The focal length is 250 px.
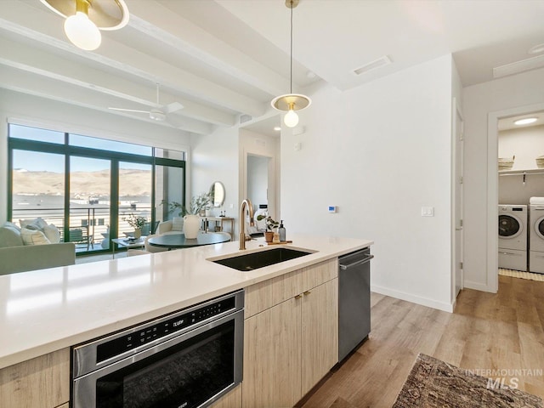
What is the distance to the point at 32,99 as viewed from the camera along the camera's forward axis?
4.80 m

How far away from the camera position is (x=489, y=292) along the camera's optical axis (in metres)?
3.26

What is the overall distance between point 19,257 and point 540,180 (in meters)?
7.80

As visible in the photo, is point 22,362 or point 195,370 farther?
point 195,370

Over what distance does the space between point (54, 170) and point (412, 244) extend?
22.3 feet

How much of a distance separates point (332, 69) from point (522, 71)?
7.65 feet

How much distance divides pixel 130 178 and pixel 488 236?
7.28 m

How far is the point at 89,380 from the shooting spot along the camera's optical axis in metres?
0.70

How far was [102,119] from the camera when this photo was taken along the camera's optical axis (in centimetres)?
568

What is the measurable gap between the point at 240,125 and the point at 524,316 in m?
5.60

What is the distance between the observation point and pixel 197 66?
3.73 meters

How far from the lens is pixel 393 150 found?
3189mm

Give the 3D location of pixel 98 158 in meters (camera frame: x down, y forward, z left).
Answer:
(-1.07, 5.79, 4.09)

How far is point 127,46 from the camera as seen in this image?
3.24 m

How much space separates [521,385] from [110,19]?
342 centimetres

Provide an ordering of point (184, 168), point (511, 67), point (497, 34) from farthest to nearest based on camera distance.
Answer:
point (184, 168) → point (511, 67) → point (497, 34)

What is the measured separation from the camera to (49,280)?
1076 mm

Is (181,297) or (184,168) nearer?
(181,297)

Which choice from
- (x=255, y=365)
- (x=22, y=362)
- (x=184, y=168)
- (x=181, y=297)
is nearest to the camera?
(x=22, y=362)

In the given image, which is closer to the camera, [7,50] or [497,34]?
[497,34]

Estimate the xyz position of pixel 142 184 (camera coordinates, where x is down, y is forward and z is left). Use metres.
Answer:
(-0.53, 6.53, 3.44)

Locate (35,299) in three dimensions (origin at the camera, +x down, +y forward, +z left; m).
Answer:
(0.34, 0.87, 0.84)

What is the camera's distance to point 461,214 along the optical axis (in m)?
3.39
